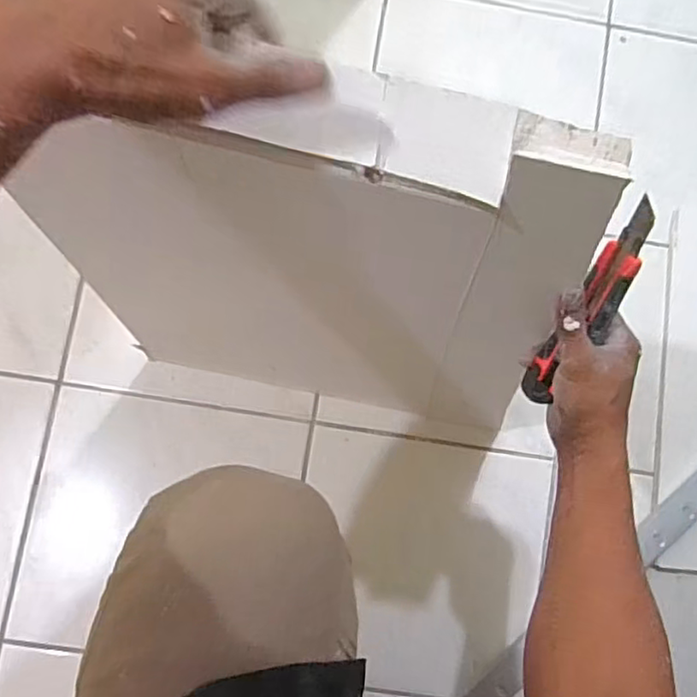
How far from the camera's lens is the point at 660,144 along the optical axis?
858 mm

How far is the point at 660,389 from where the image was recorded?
757 mm

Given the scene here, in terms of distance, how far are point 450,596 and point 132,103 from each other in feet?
1.886

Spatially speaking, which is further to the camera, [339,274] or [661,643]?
[339,274]

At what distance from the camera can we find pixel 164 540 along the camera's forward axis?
0.396 metres

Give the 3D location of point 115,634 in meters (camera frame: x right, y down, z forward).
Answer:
(-0.145, 0.182, 0.397)

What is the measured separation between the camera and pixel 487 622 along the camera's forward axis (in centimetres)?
68.0

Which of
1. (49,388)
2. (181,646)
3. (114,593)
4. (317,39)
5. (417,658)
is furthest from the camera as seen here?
(317,39)

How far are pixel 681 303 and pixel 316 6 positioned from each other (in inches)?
23.49

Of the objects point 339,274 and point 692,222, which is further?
point 692,222

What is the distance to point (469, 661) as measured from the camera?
66.7 centimetres

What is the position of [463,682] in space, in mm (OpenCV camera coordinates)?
(130, 381, 658)

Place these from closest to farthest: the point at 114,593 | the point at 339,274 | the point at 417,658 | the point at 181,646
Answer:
the point at 181,646 → the point at 114,593 → the point at 339,274 → the point at 417,658

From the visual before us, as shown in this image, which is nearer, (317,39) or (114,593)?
(114,593)

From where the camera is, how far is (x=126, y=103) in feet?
1.127

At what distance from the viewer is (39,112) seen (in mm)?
327

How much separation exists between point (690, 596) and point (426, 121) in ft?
2.051

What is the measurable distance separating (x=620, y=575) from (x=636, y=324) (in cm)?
47.8

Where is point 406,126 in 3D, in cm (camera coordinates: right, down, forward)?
(3.7, -12.0, 39.4)

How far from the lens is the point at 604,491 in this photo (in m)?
0.427

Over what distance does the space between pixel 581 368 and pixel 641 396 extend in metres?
0.380

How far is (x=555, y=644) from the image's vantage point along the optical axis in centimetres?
38.4

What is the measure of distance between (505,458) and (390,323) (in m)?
0.272
